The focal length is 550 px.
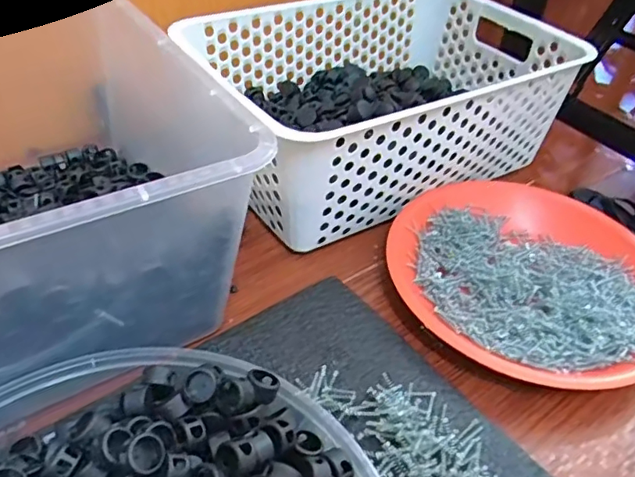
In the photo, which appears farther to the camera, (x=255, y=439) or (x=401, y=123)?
(x=401, y=123)

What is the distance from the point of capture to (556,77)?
42.1cm

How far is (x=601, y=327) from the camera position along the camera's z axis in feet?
1.15

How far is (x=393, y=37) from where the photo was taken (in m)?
0.57

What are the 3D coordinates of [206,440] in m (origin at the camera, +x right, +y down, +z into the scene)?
(-0.051, 0.094, 0.253)

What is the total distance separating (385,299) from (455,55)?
0.30m

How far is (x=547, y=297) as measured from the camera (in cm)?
37.1

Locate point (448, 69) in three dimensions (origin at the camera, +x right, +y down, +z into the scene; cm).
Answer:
(13.7, -17.6, 57.9)

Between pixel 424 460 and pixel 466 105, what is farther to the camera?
pixel 466 105

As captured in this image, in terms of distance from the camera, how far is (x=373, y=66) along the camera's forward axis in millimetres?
572

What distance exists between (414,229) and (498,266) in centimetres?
6.6

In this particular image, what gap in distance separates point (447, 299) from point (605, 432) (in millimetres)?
121

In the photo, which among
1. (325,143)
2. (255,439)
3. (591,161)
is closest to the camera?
(255,439)

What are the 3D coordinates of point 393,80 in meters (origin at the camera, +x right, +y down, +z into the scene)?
(0.065, -0.136, 0.477)

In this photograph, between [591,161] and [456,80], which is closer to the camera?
[456,80]

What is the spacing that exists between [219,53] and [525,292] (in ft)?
1.03

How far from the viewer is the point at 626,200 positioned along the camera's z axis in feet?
4.08

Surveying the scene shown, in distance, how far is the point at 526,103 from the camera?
0.43 metres

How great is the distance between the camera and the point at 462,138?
1.355 ft

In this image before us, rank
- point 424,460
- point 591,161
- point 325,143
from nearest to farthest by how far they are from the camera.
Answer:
1. point 424,460
2. point 325,143
3. point 591,161

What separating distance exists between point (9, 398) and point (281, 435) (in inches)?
5.48

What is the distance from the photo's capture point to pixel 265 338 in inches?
13.55

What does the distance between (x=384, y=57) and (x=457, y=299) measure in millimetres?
304
